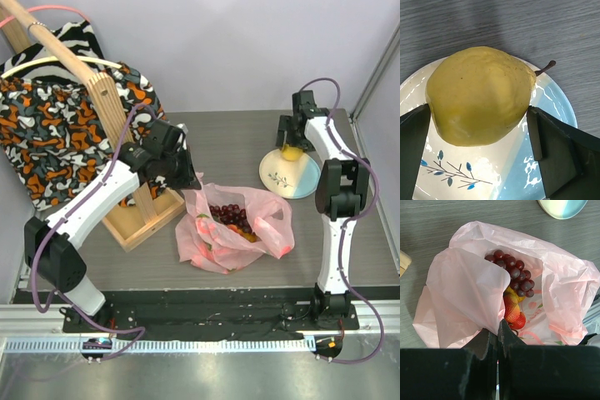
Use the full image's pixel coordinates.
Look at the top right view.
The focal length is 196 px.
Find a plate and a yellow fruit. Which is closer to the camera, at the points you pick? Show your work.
Plate: at (521, 175), depth ≈ 22.9 cm
Yellow fruit: at (479, 92), depth ≈ 12.3 cm
Comparison: 12.3 < 22.9
Answer: yellow fruit
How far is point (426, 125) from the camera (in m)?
0.140
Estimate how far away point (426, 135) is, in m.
0.139
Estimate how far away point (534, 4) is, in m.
0.175
